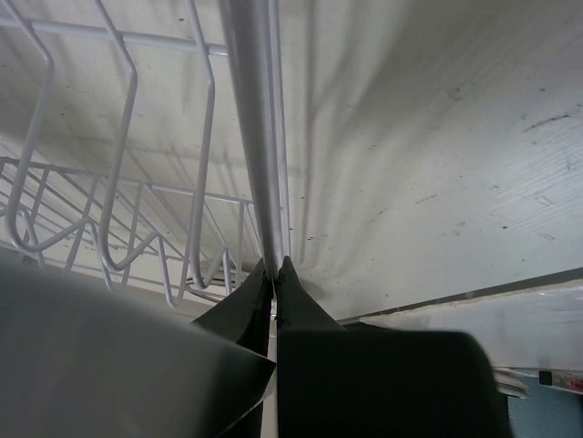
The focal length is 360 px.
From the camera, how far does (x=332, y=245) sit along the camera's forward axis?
12.55 inches

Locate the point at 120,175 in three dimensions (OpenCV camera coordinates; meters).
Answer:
(-0.129, -0.037, 0.268)

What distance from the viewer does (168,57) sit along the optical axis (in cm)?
14.8

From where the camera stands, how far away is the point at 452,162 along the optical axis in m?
0.18

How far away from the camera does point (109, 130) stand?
0.21 metres

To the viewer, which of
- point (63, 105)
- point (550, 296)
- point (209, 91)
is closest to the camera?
point (209, 91)

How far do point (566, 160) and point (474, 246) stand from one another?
0.12 metres

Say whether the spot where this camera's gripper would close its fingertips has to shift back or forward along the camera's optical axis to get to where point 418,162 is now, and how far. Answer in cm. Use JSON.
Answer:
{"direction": "forward", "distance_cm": 3.3}

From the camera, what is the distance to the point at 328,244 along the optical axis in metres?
0.32

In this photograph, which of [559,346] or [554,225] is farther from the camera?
[559,346]

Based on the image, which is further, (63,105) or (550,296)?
(550,296)

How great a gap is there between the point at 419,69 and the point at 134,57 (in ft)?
0.39

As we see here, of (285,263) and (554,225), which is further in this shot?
(554,225)

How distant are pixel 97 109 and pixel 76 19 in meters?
0.06

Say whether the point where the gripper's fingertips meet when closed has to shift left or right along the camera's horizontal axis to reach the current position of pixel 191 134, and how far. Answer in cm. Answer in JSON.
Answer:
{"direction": "left", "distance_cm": 5.0}

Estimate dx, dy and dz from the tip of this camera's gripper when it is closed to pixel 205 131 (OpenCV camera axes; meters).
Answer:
(-0.038, -0.064, 0.032)

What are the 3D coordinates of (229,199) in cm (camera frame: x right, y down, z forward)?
(-4.7, -1.9, 26.7)

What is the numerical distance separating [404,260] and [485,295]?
11.4 centimetres

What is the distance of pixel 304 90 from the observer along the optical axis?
0.15 metres

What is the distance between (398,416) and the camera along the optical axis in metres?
0.03

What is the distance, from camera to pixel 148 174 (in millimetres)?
259

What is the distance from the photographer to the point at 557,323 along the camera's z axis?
395mm

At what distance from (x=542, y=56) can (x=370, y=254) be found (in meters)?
0.22

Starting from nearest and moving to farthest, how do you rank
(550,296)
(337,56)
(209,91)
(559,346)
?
1. (337,56)
2. (209,91)
3. (550,296)
4. (559,346)

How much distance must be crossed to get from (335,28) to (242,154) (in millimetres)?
101

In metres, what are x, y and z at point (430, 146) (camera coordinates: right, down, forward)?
(0.066, -0.037, 0.169)

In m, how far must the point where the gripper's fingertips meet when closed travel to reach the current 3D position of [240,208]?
0.14
